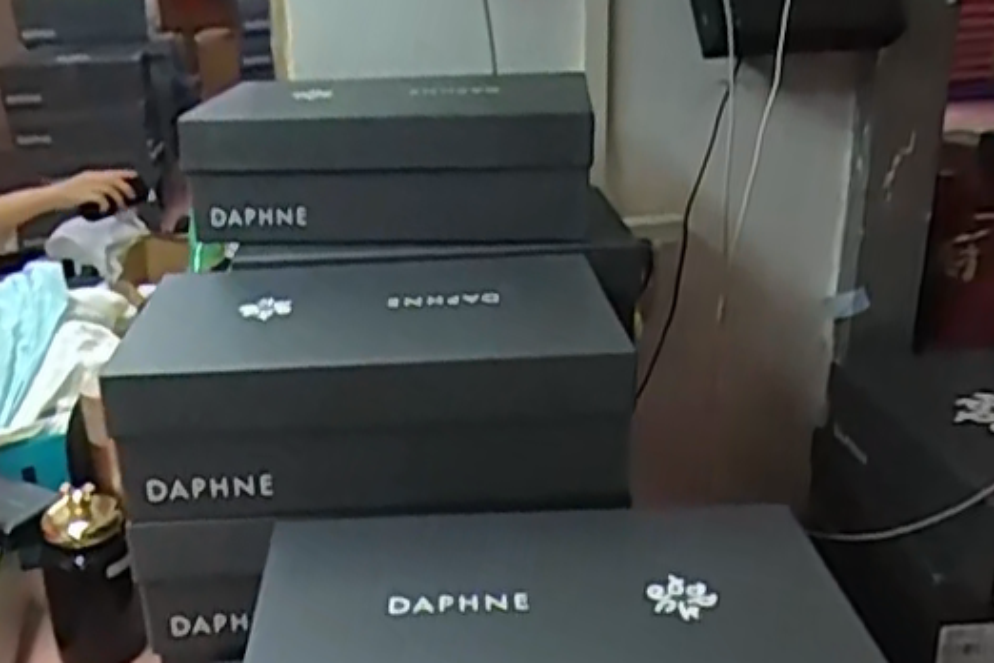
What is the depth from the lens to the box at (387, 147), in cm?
83.2
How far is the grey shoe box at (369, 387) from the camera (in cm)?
69.1
